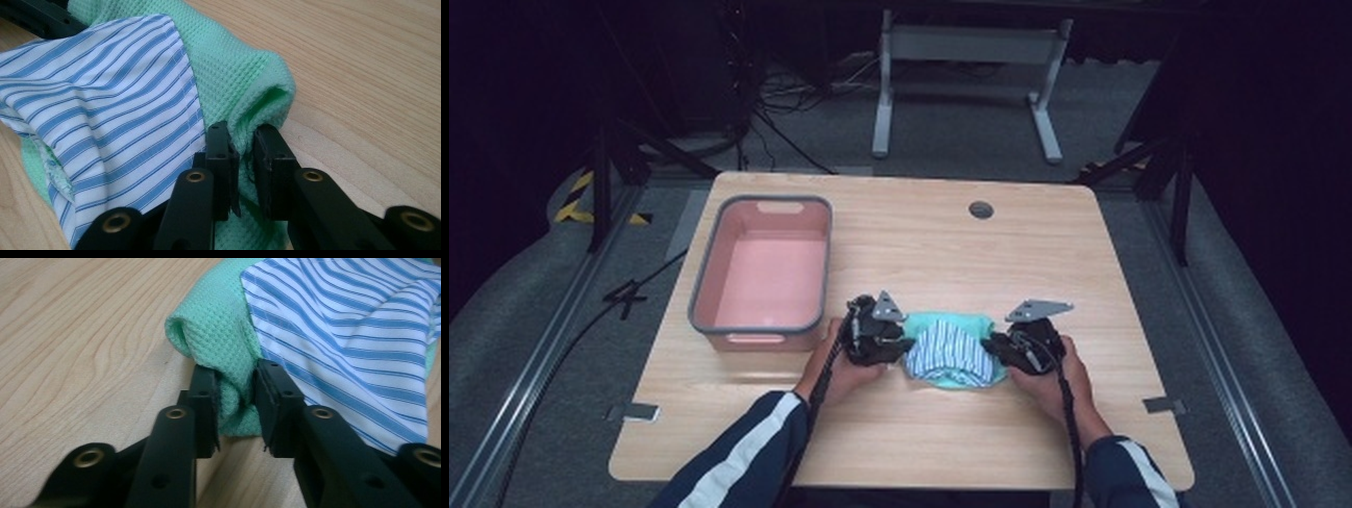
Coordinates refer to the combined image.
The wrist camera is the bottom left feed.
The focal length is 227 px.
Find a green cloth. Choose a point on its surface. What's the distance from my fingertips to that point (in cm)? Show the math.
Where the fingertips would meet: at (240, 387), depth ≈ 11.2 cm
Green cloth: at (232, 357), depth ≈ 9.5 cm
Forward = object depth − fingertip depth = 9.5 − 11.2 = -1.7 cm
Right of the fingertips ≈ -0.5 cm
Down from the fingertips ≈ -1.3 cm
Straight-line distance = √(forward² + right² + down²) = √((-1.7)² + (-0.5)² + (-1.3)²) = 2.2 cm
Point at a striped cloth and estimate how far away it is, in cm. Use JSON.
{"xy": [355, 336], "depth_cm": 11.6}
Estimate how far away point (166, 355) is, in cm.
12.1
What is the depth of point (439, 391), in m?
0.119
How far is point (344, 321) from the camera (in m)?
0.123
